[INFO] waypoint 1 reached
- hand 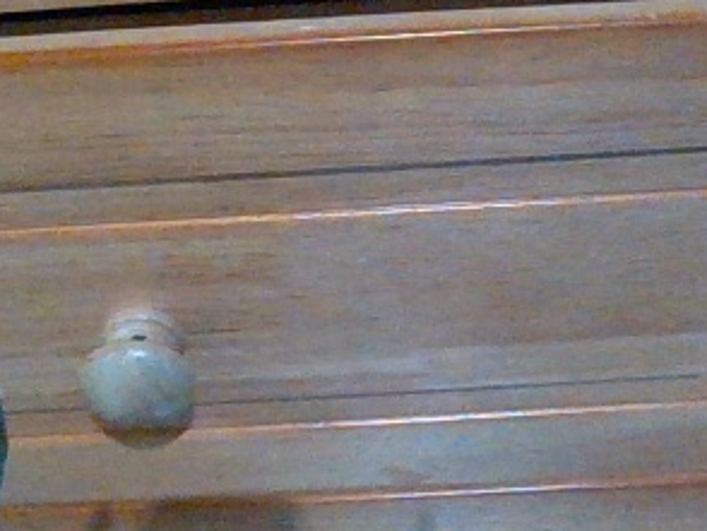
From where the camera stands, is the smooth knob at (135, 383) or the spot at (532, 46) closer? the spot at (532, 46)
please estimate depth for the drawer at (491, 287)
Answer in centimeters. 20.3 centimetres
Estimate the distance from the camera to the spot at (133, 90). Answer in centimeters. 16.5 centimetres
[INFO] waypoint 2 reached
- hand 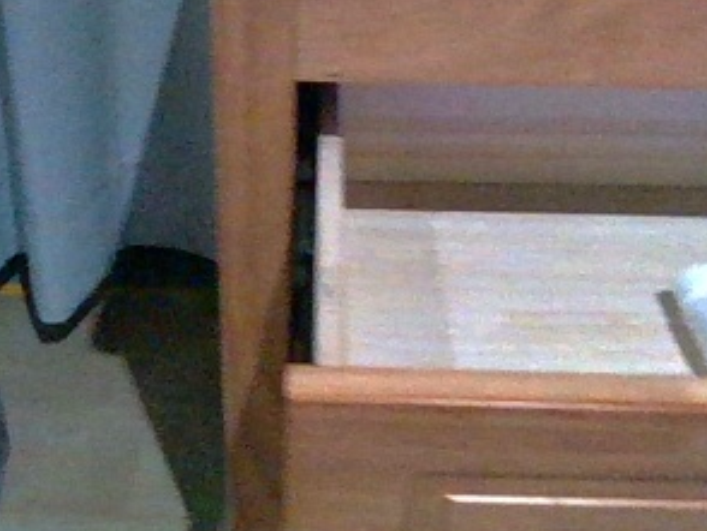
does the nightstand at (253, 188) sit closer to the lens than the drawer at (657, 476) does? no
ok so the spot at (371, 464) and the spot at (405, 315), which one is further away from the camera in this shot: the spot at (405, 315)
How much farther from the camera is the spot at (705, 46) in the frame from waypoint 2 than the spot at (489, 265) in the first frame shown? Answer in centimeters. 19.1 centimetres
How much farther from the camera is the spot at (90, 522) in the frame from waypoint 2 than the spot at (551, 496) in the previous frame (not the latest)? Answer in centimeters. 46.6 centimetres
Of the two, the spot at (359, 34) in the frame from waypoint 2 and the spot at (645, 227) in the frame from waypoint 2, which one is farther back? the spot at (645, 227) in the frame from waypoint 2
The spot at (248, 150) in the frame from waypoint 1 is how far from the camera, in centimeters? 17.5 centimetres
